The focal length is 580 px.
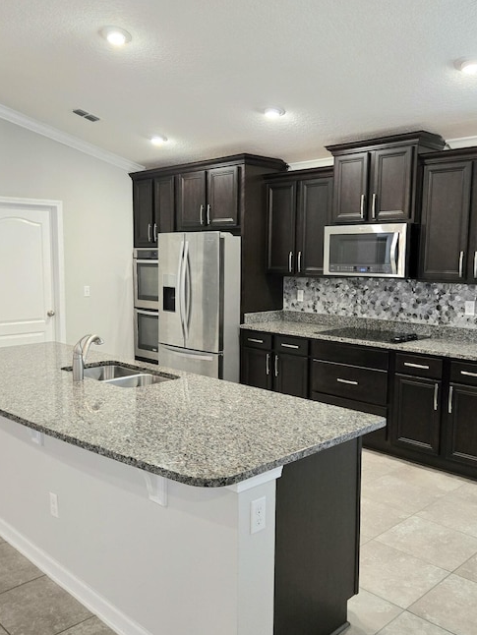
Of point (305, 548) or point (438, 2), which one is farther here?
point (438, 2)

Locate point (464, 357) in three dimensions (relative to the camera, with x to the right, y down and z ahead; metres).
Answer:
(1.48, 0.26, 3.84)

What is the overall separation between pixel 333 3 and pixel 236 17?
520 millimetres

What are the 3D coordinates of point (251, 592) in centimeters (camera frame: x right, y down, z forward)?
(4, 88, 185)

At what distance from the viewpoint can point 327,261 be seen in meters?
4.75

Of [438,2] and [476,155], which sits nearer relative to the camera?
[438,2]

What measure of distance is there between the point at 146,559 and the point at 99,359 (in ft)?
5.28

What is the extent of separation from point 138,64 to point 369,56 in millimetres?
1487

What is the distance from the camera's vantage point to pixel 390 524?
3.31 metres

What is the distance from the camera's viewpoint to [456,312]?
451cm

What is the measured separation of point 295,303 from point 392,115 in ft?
6.94

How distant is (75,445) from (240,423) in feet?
2.07

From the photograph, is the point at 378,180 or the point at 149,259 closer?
the point at 378,180

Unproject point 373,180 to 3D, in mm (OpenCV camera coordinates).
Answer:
(1015, -1035, 4439)

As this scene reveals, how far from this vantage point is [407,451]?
427cm

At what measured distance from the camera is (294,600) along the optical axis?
6.86ft

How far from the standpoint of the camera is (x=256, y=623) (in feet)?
6.20

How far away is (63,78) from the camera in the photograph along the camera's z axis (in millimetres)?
4218

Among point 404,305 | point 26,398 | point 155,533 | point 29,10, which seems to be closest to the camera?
point 155,533

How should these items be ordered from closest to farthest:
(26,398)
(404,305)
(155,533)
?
(155,533) → (26,398) → (404,305)

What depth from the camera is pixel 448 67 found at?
129 inches

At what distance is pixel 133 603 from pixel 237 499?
815mm

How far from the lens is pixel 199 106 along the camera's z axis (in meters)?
4.36
